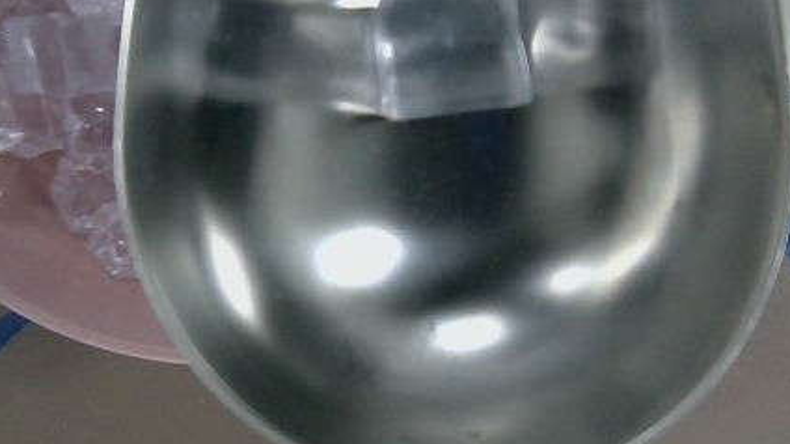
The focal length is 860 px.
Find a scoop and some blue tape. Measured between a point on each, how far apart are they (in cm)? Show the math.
Scoop: pixel (463, 306), depth ≈ 13.5 cm
Blue tape: pixel (2, 331), depth ≈ 31.1 cm
Difference across the image ≈ 15.1 cm
Depth difference = 31.1 - 13.5 = 17.6 cm
Total distance = sqrt(difference across the image^2 + depth difference^2) = sqrt(15.1^2 + 17.6^2) = 23.2 cm
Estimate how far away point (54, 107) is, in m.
0.244
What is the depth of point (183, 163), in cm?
13.2
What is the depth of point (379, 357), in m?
0.132
